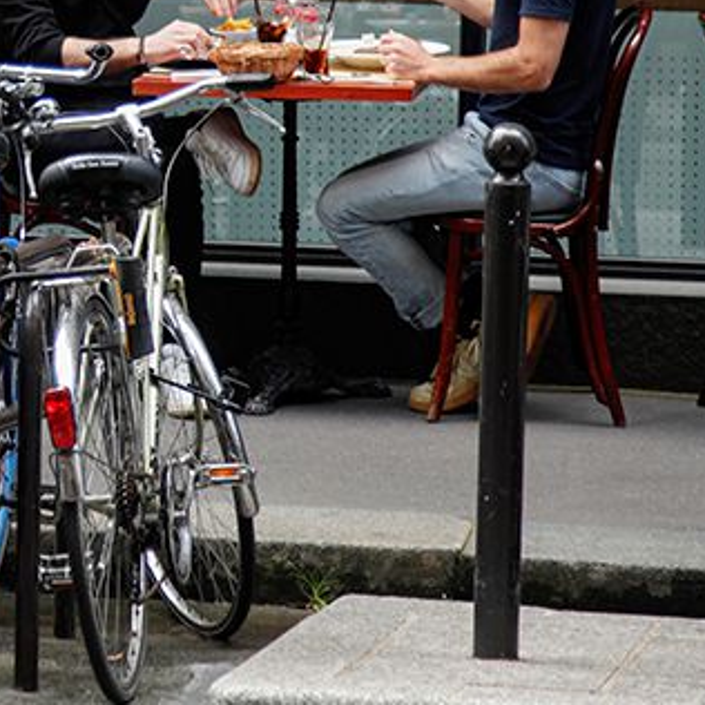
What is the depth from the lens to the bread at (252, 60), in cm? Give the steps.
Opposite edges: (211, 59), (303, 62)
Real span across the view ≈ 23.3 cm
Span in the image = √((303 - 211)² + (62 - 59)²) = 92 px
Focal length ≈ 6400 px
Distance = focal length × real span / span in the image = 6400 × 23.3 / 92 = 1620.9 cm
